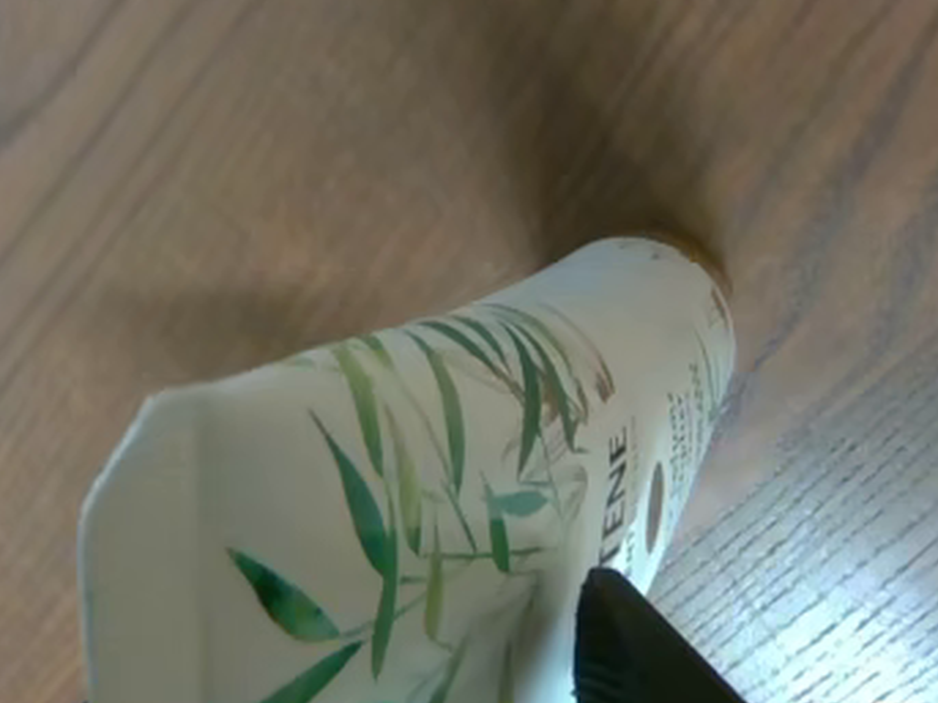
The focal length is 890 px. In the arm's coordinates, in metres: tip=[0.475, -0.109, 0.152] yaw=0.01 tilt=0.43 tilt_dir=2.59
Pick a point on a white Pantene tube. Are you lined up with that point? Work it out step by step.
White Pantene tube: pixel (252, 559)
Spot straight below the gripper: (637, 330)
Offset right in the picture: about -0.001 m
Offset up in the picture: about 0.024 m, ignoring height (the point only appears below the landing spot because of the viewpoint)
Picture right, in the arm's axes = (cos(yaw), sin(yaw)) = (cos(0.01), sin(0.01)) = (1.000, 0.010)
Picture up, in the arm's axes = (-sin(yaw), cos(yaw)) = (-0.010, 1.000)
Move = offset right * picture right + offset up * picture up = -0.001 * (1.000, 0.010) + 0.024 * (-0.010, 1.000) = (-0.001, 0.024) m
Goal = tip + move = (0.475, -0.109) + (-0.001, 0.024) = (0.474, -0.085) m
Distance to move = sqrt((-0.001)^2 + 0.024^2) = 0.024 m
Lined up (within 0.02 m)? 0.024 >= 0.02, so no
